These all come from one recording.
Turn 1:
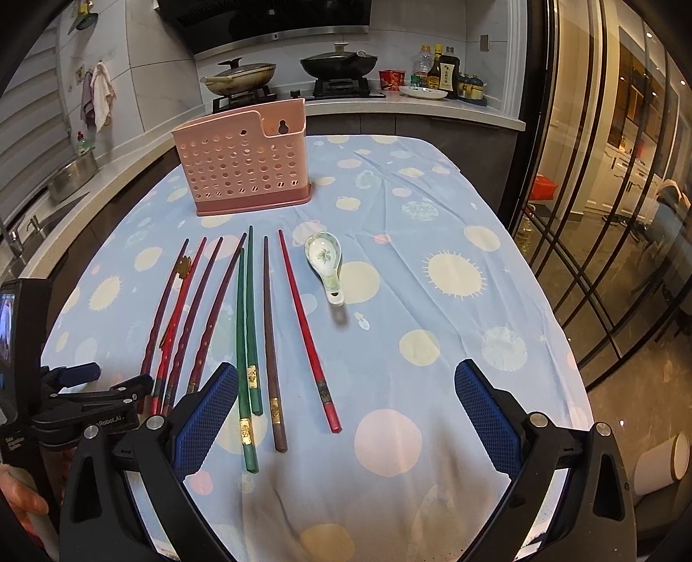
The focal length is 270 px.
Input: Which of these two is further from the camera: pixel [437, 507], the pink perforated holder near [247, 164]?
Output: The pink perforated holder near [247, 164]
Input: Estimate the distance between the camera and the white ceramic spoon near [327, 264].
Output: 27.6 centimeters
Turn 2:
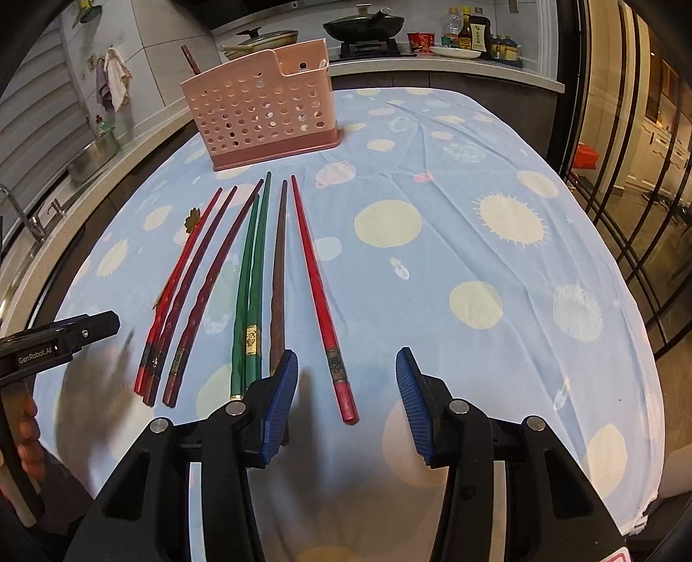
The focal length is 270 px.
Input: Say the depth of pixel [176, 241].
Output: 23.5 centimeters
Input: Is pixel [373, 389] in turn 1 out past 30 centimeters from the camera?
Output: No
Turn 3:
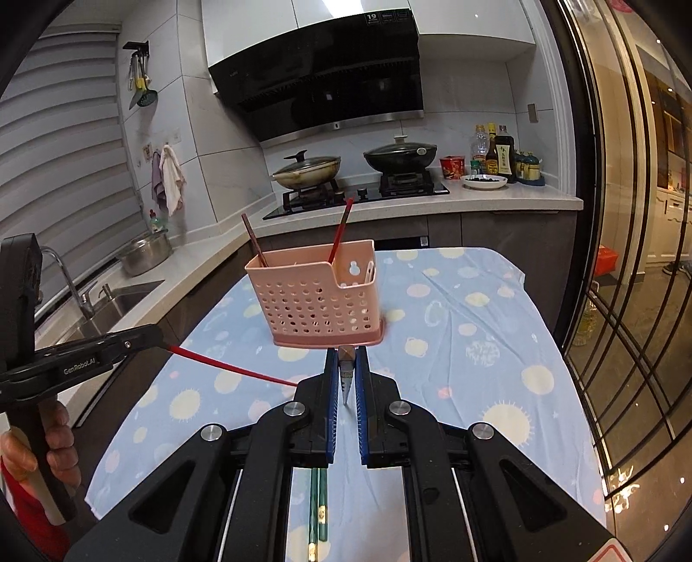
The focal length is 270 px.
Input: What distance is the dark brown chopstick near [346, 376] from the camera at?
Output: 12.5 centimeters
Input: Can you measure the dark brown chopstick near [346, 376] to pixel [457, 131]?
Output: 146.8 centimeters
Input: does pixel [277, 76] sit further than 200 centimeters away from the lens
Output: No
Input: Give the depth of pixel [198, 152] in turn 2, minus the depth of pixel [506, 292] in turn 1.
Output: 15.6 centimeters
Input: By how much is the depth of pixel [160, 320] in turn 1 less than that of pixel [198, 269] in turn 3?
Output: 49.3 centimeters
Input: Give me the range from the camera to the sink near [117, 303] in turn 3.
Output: 75.5 centimeters
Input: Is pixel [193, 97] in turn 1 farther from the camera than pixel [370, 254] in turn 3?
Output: Yes
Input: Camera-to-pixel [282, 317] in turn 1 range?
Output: 23.5 centimeters
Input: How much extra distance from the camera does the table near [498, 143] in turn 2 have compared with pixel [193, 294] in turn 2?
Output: 9.0 centimeters
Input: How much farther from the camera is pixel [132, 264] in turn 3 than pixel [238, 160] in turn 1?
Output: 52.7 centimeters
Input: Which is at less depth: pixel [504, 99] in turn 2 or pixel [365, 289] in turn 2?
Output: Pixel [365, 289] in turn 2
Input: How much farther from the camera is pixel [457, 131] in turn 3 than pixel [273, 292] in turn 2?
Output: 97.5 centimeters
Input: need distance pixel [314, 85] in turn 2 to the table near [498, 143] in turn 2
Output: 24.3 centimeters
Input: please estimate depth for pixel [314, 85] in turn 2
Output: 23.8 centimeters
